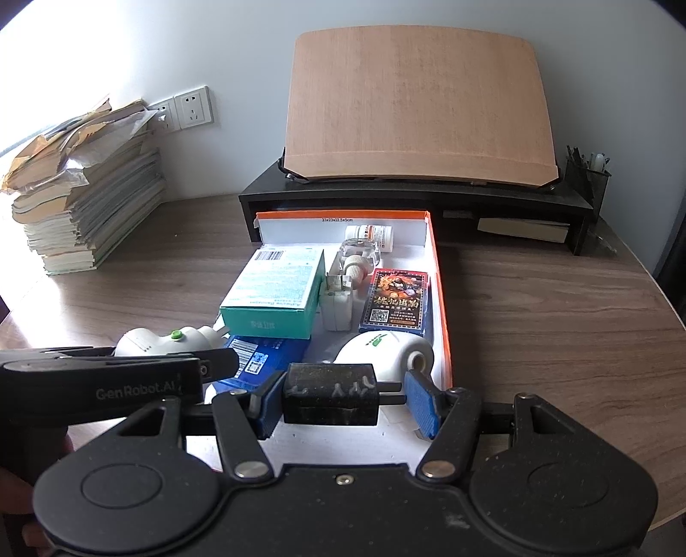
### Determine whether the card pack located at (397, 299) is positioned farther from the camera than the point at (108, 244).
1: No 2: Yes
1

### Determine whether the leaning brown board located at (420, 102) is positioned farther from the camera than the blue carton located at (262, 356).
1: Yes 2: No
1

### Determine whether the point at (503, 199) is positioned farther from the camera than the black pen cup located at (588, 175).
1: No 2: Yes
1

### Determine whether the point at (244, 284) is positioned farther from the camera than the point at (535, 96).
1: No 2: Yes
1

